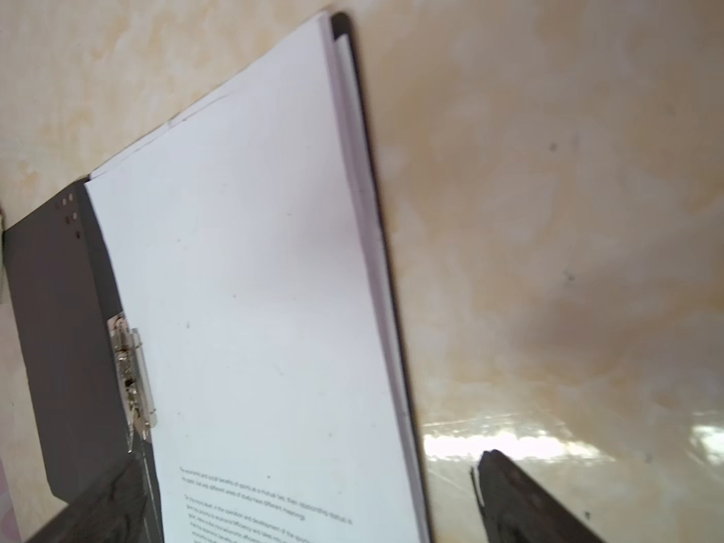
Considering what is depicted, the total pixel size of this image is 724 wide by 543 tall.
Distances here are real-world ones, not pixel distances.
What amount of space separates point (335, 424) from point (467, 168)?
0.407 ft

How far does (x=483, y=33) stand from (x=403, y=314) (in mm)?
99

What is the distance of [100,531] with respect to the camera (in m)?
0.065

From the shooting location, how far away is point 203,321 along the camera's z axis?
204 millimetres

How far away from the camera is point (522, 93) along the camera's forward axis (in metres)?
0.123

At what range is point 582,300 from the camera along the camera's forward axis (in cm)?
12.4

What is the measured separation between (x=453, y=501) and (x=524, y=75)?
153 millimetres

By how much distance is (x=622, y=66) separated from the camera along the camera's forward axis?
0.369 ft

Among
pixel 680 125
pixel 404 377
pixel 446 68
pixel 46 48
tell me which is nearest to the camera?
pixel 680 125

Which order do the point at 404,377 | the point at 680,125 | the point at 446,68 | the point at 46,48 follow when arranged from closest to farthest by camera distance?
the point at 680,125, the point at 446,68, the point at 404,377, the point at 46,48

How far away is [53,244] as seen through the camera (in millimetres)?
282

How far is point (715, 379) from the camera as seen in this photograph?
0.371 feet

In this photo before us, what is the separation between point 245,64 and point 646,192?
170 mm

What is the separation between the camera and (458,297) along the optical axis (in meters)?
0.140

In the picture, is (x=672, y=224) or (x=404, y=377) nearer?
(x=672, y=224)

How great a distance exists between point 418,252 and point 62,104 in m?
0.319

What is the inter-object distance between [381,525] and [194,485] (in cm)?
14.5

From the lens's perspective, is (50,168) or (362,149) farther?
(50,168)

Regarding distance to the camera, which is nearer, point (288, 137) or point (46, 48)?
point (288, 137)

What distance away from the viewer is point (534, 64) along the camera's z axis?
0.121 m

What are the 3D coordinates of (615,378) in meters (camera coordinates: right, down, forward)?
(0.079, 0.032, 0.123)

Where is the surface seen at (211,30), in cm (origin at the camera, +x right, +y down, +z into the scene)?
(-8.1, -12.1, 17.5)

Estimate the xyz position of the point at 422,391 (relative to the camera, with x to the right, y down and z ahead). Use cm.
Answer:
(2.4, 4.7, 15.1)
